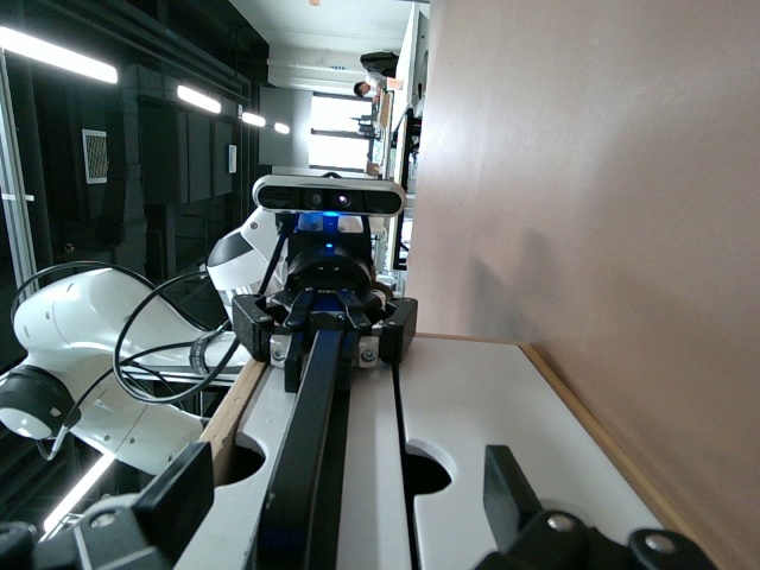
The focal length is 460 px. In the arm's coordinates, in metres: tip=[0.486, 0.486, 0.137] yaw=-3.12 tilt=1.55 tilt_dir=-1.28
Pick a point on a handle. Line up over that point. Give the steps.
Handle: pixel (312, 441)
Going straight down, the gripper lands at: (719, 474)
Offset right in the image ≈ 0.007 m (measured in the arm's xy plane; from this camera angle, the point appears left of the landing spot)
Offset up in the image ≈ -0.002 m
Image right, in the arm's axes = (cos(yaw), sin(yaw)) = (cos(-3.12), sin(-3.12)) = (-1.000, -0.022)
Image up, in the arm's axes = (-sin(yaw), cos(yaw)) = (0.022, -1.000)
Move = offset right × image right + offset up × image up = 0.007 × (-1.000, -0.022) + (-0.002) × (0.022, -1.000) = (-0.007, 0.002) m
Goal = tip + move = (0.486, 0.486) + (-0.007, 0.002) = (0.479, 0.488) m
Length of the move = √((-0.007)² + 0.002²) = 0.007 m
Lined up before the move (within 0.02 m)? 0.007 < 0.02, so yes
